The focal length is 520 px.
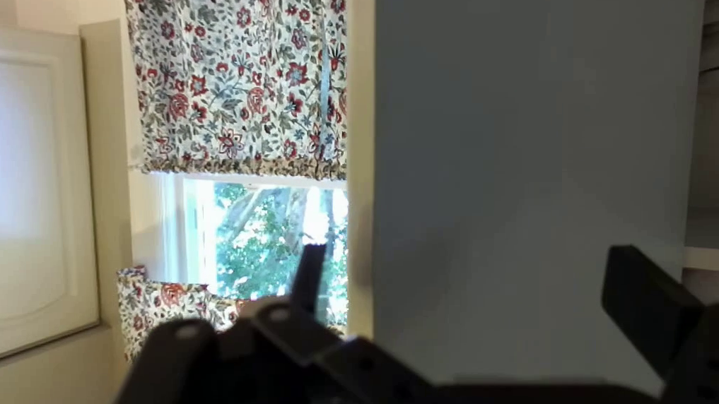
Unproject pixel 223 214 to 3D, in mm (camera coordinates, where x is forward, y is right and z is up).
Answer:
(1248, -325, -29)

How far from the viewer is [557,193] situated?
247 millimetres

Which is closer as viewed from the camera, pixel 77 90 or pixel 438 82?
pixel 438 82

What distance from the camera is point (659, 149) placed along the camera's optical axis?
1.173 feet

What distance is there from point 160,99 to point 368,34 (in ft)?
3.510

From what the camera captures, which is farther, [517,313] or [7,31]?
[7,31]

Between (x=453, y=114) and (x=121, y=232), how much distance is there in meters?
1.322

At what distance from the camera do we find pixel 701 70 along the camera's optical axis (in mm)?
517

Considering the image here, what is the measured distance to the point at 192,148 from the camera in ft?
3.696

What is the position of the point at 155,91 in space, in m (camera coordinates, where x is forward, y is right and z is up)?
(1.117, -0.434, 0.236)

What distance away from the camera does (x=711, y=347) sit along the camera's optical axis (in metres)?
0.096

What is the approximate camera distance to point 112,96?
130.4 cm

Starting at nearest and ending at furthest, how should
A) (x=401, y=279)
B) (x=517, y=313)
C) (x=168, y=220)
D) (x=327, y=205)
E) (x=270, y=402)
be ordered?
(x=270, y=402) → (x=401, y=279) → (x=517, y=313) → (x=327, y=205) → (x=168, y=220)

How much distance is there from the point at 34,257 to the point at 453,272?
1338 millimetres

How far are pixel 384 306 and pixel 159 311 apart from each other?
3.613 feet

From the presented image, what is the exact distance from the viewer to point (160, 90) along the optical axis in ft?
3.654

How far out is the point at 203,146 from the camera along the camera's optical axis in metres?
1.066

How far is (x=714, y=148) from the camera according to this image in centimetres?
60.7

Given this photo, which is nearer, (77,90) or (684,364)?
(684,364)

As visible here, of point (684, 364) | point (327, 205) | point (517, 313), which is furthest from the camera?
point (327, 205)

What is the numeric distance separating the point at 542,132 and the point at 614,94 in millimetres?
88

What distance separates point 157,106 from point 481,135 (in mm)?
1062

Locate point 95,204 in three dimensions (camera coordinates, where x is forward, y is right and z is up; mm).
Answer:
(1373, -688, -6)
